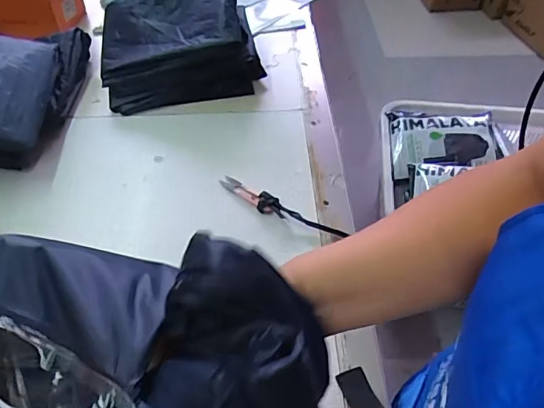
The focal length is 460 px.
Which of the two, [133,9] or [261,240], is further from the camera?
[133,9]

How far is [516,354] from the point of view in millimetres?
214

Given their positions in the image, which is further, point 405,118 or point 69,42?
point 405,118

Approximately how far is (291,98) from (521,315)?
68.2 centimetres

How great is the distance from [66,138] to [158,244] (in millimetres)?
282

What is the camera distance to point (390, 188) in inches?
55.87

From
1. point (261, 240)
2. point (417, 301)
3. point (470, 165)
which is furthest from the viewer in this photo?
point (470, 165)

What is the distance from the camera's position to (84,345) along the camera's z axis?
0.281m

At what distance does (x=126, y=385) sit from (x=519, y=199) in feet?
0.922

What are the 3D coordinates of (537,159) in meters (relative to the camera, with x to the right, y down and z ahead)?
(0.188, -0.032, 0.335)

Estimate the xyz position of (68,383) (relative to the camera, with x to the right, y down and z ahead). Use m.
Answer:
(-0.124, 0.109, 0.277)

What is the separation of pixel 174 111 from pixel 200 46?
124 mm

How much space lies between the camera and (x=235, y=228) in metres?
0.661

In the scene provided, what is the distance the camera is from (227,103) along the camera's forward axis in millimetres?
851

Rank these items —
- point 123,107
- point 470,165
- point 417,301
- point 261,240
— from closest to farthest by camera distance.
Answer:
point 417,301
point 261,240
point 123,107
point 470,165

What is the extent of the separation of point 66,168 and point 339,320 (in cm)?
55.9

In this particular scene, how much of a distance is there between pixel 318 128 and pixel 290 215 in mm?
226

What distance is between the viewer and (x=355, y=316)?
328mm

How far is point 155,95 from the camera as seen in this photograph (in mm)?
827

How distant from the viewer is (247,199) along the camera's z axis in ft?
2.247

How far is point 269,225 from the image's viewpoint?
65.3cm

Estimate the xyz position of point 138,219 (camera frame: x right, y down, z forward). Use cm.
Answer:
(-19.6, 2.2, 66.8)

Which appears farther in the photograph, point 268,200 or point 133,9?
point 133,9
